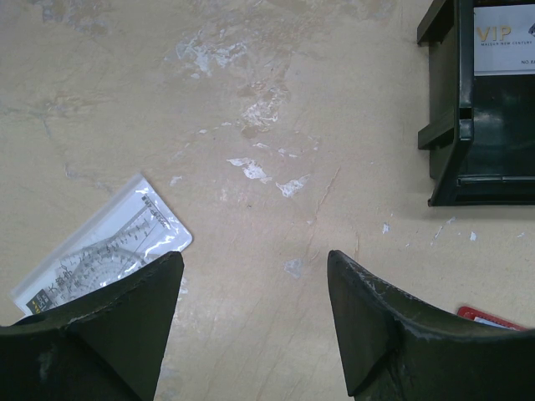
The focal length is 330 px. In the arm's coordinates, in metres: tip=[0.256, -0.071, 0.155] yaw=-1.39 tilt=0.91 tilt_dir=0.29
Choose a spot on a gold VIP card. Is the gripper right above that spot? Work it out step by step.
Gold VIP card: at (504, 29)
Going straight down, the gripper lands at: (281, 242)
Error right in the image: about 0.185 m
Error up in the image: about 0.175 m
Image right, in the arm's axes = (cos(yaw), sin(yaw)) = (cos(-1.39), sin(-1.39)) = (0.180, -0.984)
Image up, in the arm's axes = (-sin(yaw), cos(yaw)) = (0.984, 0.180)
Move = error right * image right + error up * image up = 0.185 * (0.180, -0.984) + 0.175 * (0.984, 0.180) = (0.205, -0.151) m
Goal = tip + move = (0.256, -0.071) + (0.205, -0.151) = (0.461, -0.222) m
Length of the move = sqrt(0.205^2 + (-0.151)^2) = 0.255 m
Lined up (within 0.02 m)? 0.255 >= 0.02, so no
